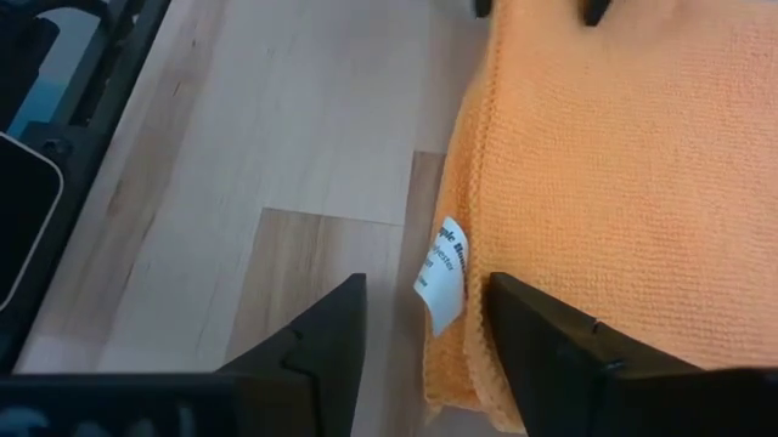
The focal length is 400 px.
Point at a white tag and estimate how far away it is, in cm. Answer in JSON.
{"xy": [439, 285], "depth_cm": 9.6}
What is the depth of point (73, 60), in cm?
12.1
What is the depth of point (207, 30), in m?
0.131
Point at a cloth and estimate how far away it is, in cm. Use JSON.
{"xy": [609, 188], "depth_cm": 11.5}
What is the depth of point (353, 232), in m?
0.109
